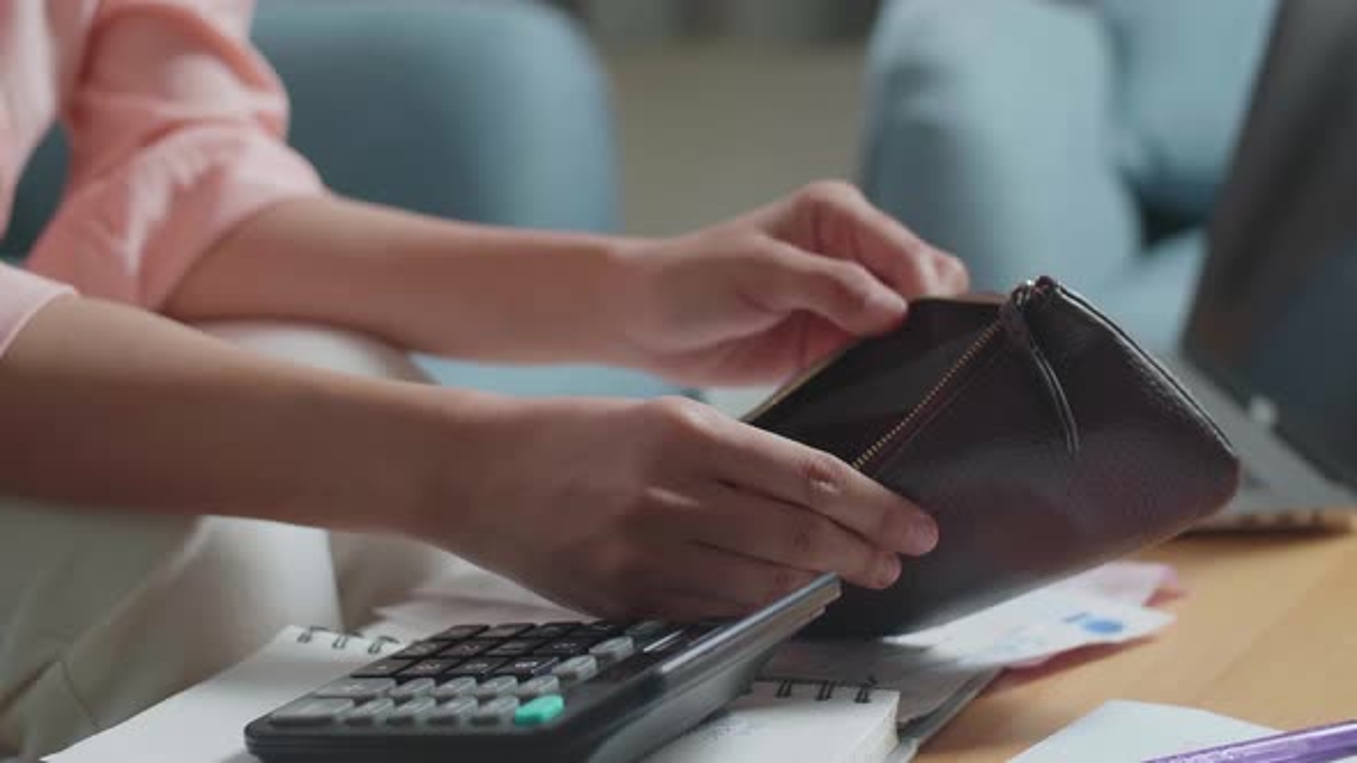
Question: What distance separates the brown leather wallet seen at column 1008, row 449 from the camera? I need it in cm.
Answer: 97.9 cm

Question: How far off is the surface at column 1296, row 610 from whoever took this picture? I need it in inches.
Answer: 43.9 in

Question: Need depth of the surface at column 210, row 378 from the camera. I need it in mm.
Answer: 1053 mm

